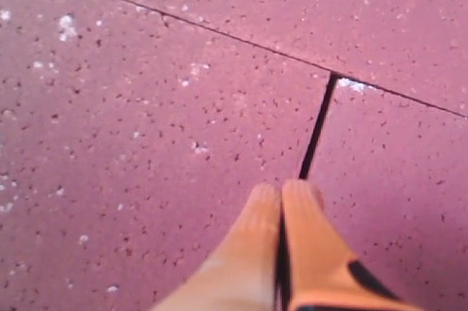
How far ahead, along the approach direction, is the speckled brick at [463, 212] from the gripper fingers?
2.3 in

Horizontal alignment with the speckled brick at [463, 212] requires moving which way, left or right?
right

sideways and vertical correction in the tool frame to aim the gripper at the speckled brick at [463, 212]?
right 2.8 in, down 1.5 in

